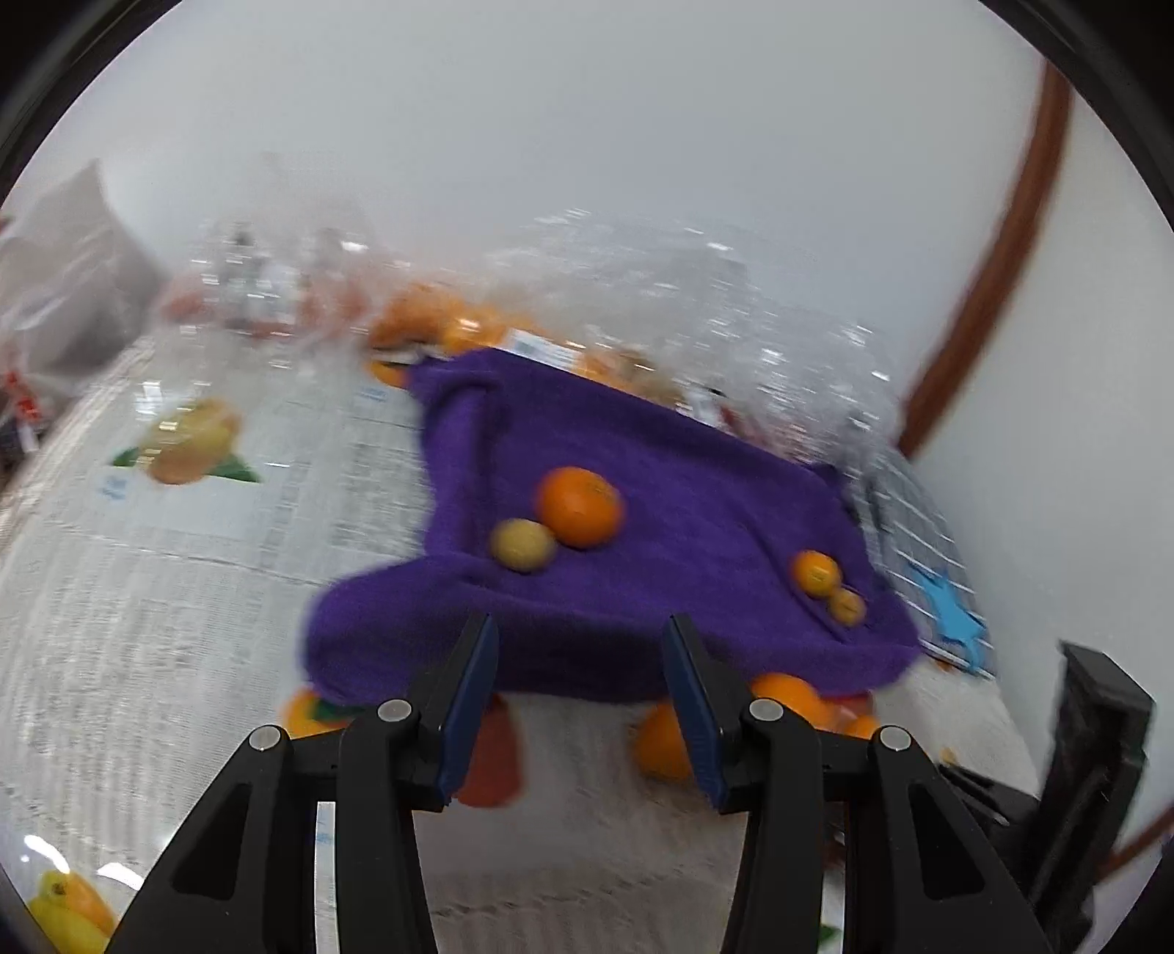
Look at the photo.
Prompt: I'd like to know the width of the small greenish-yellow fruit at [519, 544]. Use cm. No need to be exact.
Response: 3 centimeters

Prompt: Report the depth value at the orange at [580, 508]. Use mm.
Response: 212 millimeters

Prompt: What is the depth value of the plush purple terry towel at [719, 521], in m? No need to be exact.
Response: 0.31 meters

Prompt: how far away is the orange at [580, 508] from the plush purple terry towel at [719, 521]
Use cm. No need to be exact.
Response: 14 centimeters

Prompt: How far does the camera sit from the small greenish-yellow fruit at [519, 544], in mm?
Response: 191 millimeters

